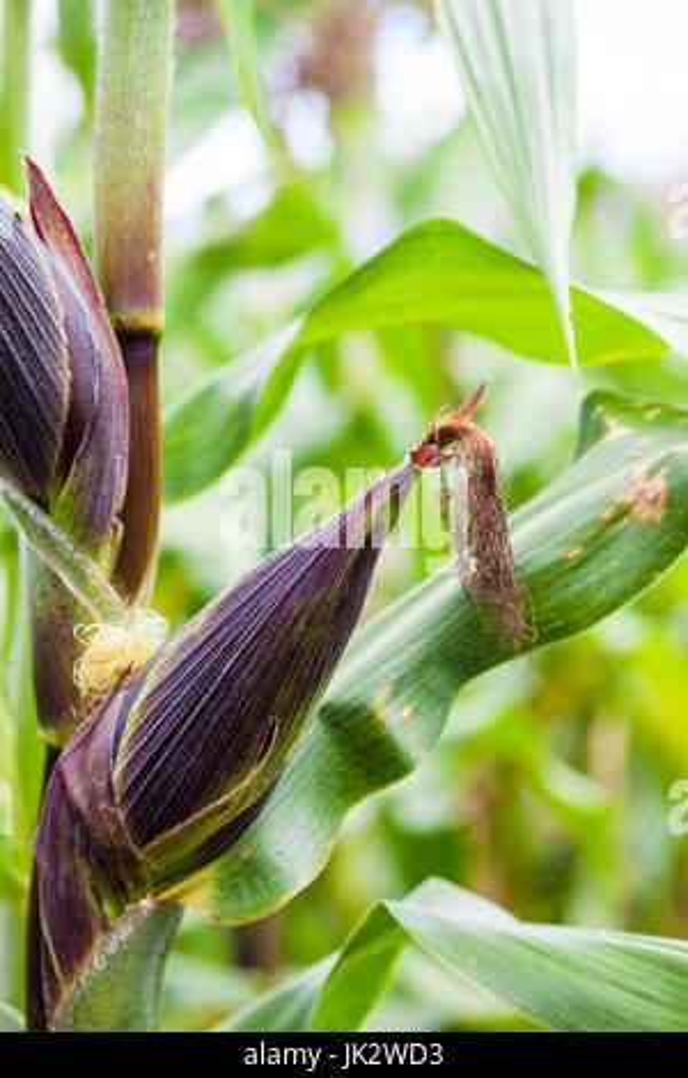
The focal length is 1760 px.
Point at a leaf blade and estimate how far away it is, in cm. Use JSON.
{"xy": [397, 299], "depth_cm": 70.5}
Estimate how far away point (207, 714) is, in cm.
59.1
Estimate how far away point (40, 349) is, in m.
0.598
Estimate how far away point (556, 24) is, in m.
0.548
